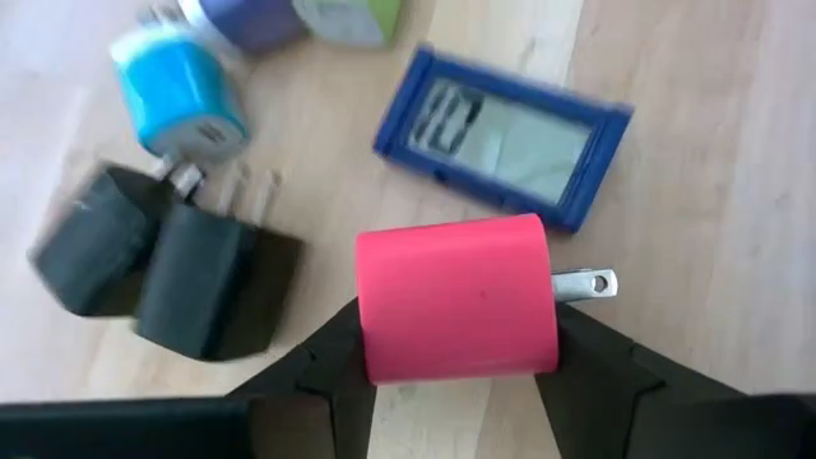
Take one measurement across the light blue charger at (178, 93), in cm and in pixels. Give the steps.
Real size ≈ 3.2 cm
Opposite edges: (127, 111), (228, 76)
Apparent size = sqrt((228 - 127)^2 + (111 - 76)^2) = 107 px
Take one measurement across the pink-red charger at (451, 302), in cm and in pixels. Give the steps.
Real size ≈ 5.6 cm
Opposite edges: (360, 312), (616, 285)
Apparent size = sqrt((616 - 360)^2 + (312 - 285)^2) = 257 px
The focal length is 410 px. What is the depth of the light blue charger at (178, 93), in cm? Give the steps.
Depth = focal length * real size / apparent size = 410 * 3.2 / 107 = 12.3 cm
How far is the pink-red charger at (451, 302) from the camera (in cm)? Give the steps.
Depth = focal length * real size / apparent size = 410 * 5.6 / 257 = 8.9 cm
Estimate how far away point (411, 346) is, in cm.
8.3
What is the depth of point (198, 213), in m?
0.11
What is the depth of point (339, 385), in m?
0.07
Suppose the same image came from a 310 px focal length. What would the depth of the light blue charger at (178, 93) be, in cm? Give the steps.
Depth = focal length * real size / apparent size = 310 * 3.2 / 107 = 9.3 cm
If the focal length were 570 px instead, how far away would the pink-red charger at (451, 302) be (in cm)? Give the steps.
Depth = focal length * real size / apparent size = 570 * 5.6 / 257 = 12.4 cm
